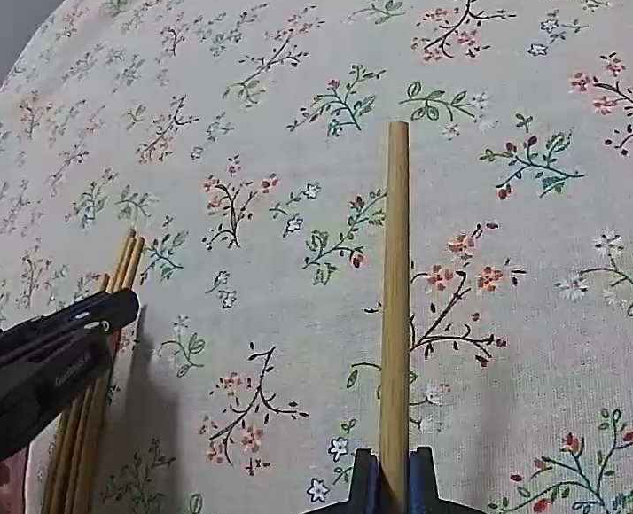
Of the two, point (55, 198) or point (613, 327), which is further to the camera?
point (55, 198)

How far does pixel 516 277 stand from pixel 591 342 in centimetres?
3.7

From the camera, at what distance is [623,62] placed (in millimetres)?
201

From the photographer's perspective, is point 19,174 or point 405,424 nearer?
point 405,424

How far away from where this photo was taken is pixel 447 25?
10.42 inches

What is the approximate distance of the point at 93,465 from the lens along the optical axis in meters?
0.261

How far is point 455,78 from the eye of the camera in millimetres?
245

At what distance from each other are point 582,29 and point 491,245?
12.2 centimetres

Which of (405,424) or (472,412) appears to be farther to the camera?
(472,412)

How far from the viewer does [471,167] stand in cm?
21.8

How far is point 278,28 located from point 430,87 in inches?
5.42

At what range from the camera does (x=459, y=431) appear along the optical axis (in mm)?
172

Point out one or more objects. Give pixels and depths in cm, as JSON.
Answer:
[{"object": "single wooden chopstick", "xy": [394, 286], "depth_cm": 13.8}]

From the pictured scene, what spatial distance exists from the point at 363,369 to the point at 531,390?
0.065 m

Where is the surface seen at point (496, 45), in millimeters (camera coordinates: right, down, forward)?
(83, -105, 243)

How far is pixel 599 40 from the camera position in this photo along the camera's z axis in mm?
213

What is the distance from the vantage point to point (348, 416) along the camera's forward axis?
0.196m

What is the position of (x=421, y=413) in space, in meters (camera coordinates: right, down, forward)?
(0.036, 0.054, 0.182)
